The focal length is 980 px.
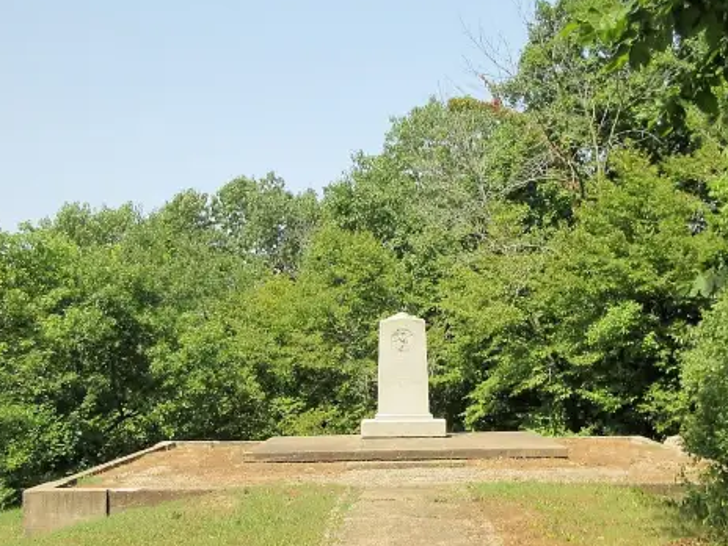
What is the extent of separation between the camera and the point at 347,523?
10154 millimetres

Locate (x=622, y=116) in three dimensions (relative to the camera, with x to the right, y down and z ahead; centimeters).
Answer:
(743, -447, 2811)

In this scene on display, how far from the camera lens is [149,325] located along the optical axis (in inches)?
1065

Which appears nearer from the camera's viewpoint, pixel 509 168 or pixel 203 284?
pixel 509 168

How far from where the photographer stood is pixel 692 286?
4.39m

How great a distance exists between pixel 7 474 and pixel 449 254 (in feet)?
44.0

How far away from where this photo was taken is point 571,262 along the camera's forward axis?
75.6 ft

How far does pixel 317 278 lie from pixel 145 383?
628 cm

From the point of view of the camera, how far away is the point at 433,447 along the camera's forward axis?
16.2 m

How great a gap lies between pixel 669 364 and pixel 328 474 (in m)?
11.4

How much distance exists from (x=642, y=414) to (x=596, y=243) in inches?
184

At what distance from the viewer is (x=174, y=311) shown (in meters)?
28.7

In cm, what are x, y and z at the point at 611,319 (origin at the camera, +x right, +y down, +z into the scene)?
(561, 105, 2194)

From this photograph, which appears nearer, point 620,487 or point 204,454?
point 620,487

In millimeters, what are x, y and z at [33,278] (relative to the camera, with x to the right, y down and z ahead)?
(-9165, 182, 27929)

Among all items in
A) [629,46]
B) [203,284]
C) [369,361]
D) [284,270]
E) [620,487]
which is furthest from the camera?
[284,270]

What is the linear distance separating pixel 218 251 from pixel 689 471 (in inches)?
2226

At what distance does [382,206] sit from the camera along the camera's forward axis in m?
37.0

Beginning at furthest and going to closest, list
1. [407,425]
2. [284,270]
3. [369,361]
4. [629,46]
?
[284,270] → [369,361] → [407,425] → [629,46]

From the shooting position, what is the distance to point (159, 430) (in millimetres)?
26725

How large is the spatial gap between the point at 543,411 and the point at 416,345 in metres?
7.72

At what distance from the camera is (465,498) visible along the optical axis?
1158cm

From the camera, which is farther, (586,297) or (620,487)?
(586,297)
